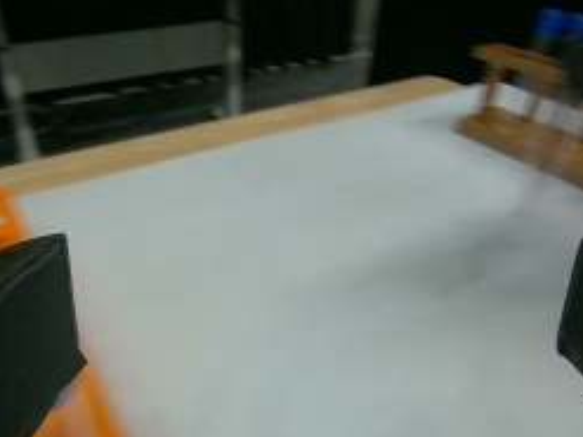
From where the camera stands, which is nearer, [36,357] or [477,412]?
[36,357]

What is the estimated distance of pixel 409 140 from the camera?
1.701 ft

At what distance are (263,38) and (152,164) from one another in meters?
2.17

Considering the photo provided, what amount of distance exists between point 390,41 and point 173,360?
1469mm

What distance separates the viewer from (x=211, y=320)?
0.29m

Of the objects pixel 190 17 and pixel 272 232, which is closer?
pixel 272 232

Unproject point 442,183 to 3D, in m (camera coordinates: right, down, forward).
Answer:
(0.129, -0.030, 0.448)

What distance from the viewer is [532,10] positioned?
1.21 m

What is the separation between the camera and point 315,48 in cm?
266.2

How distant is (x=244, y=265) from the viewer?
0.34 metres

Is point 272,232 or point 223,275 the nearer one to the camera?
point 223,275

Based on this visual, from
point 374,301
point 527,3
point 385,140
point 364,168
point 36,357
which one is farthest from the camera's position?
point 527,3

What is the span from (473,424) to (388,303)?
0.09 meters

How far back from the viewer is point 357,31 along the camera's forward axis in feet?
9.10

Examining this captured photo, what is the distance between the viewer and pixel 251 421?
240mm

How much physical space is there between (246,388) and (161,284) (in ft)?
0.31

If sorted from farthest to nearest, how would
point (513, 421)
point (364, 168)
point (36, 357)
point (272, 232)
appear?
point (364, 168)
point (272, 232)
point (513, 421)
point (36, 357)

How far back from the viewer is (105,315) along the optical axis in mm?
292

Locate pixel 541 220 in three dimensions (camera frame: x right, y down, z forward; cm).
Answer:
(19.4, 0.2, 40.6)

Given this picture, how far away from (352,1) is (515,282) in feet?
8.44

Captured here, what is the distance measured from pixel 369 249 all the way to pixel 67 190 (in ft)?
0.79

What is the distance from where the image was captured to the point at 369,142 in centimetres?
50.6

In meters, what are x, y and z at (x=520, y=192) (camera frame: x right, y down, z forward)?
(0.193, -0.022, 0.443)
